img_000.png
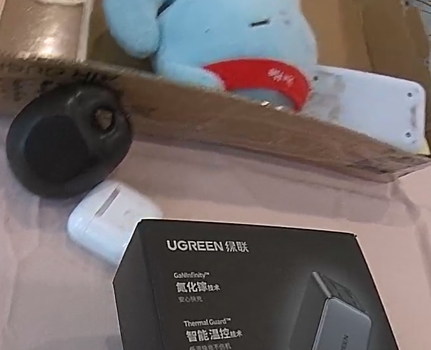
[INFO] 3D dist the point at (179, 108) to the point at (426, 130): 257 millimeters
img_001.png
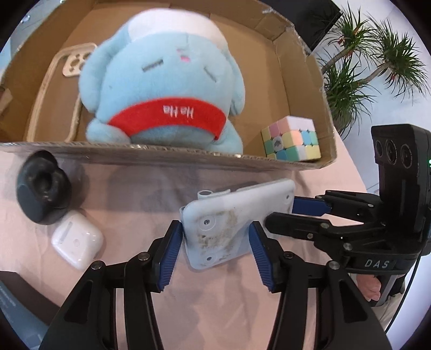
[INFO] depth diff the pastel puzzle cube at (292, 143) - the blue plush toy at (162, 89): 77 millimeters
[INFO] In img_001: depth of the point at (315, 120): 211 millimeters
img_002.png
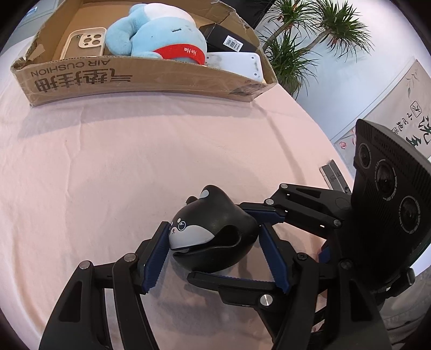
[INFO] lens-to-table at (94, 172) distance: 118 millimeters
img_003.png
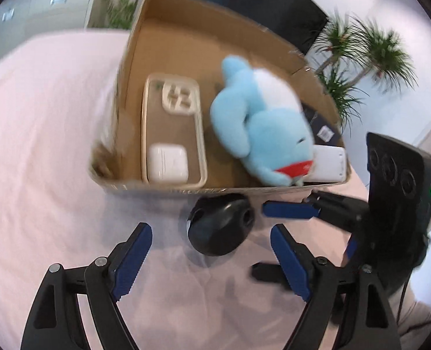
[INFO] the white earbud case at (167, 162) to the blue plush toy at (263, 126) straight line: 110 millimeters
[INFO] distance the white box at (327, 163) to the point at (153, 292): 305 millimeters
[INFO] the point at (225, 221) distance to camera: 138 millimeters
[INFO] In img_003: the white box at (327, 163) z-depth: 260 millimeters
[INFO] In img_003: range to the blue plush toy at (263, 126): 187 millimeters
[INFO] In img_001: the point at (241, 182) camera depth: 191 millimeters
